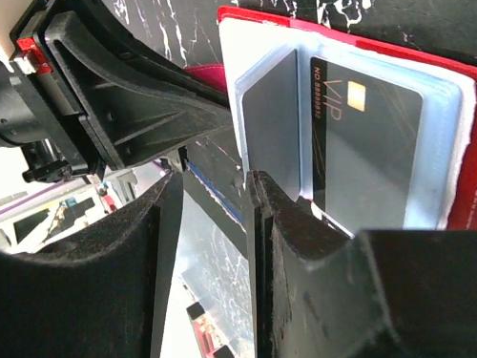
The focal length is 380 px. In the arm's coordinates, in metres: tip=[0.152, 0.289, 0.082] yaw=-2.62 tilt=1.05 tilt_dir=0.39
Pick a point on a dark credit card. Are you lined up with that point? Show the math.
Dark credit card: pixel (364, 116)
Spot straight below the gripper: (322, 127)
Gap right in the image ~ 0.019 m
Gap up in the image ~ 0.021 m
Image right, in the arm's axes = (cos(yaw), sin(yaw)) = (cos(-2.62), sin(-2.62)) = (-0.867, -0.498)
Image up, in the arm's axes = (-sin(yaw), cos(yaw)) = (0.498, -0.867)
Move = gap right * image right + gap up * image up = 0.019 * (-0.867, -0.498) + 0.021 * (0.498, -0.867) = (-0.006, -0.028) m
New position = tip + move = (0.152, 0.289) + (-0.006, -0.028) = (0.146, 0.261) m
Length of the move = sqrt((-0.006)**2 + (-0.028)**2) = 0.029 m
Lined up (within 0.02 m)? 0.029 >= 0.02, so no
